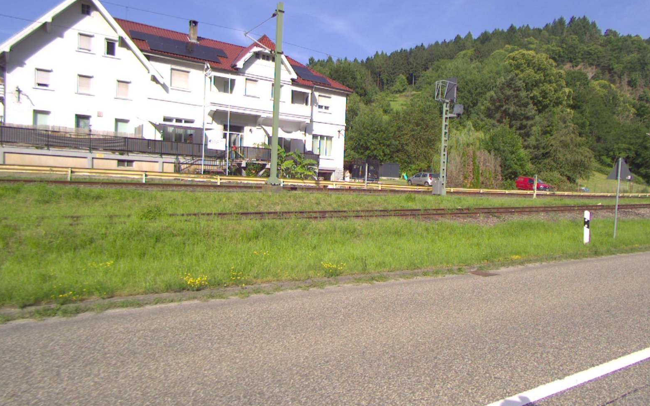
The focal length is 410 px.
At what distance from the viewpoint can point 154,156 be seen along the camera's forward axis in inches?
1091

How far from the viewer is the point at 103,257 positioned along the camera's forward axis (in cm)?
698

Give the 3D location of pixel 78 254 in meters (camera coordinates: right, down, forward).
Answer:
(-4.25, 0.86, 7.04)

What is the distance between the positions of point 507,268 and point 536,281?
3.74ft

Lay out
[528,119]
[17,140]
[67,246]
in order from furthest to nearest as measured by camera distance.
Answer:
[528,119], [17,140], [67,246]

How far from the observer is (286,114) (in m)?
34.9

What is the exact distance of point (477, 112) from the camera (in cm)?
7352

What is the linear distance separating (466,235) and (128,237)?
9342 millimetres

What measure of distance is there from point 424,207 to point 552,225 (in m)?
4.80

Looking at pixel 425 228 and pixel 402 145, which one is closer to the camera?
pixel 425 228

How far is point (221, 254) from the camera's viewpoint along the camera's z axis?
773 cm

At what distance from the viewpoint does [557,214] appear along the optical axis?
1728 cm

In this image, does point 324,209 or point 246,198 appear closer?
point 324,209

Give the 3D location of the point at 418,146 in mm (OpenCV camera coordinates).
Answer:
(14597, -8440, 63593)

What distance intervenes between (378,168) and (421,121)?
10.5 m

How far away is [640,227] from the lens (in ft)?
51.9

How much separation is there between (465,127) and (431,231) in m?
51.4

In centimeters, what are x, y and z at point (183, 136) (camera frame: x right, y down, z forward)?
(-1106, -499, 3182)

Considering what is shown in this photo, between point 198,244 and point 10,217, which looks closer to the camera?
point 198,244

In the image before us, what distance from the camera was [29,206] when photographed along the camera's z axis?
443 inches

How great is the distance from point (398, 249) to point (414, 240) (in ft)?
7.00

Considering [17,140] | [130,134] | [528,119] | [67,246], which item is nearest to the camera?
[67,246]

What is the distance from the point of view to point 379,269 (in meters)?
7.40
